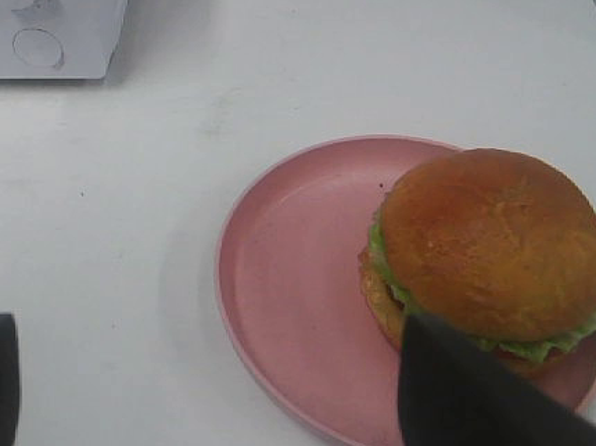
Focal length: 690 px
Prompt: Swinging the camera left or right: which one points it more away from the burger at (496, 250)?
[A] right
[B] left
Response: [B]

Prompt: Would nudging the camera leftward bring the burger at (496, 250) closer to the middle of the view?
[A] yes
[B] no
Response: [B]

